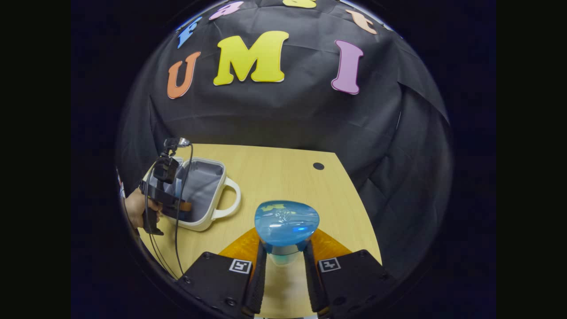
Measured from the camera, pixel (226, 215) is 38.9 centimeters away.
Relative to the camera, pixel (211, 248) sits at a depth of 31.3 centimeters.
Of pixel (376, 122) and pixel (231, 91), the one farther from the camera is pixel (376, 122).
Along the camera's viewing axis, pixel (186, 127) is 67.0 centimeters out.
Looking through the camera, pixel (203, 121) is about 68.3 centimeters away.
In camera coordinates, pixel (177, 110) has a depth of 59.0 centimeters.
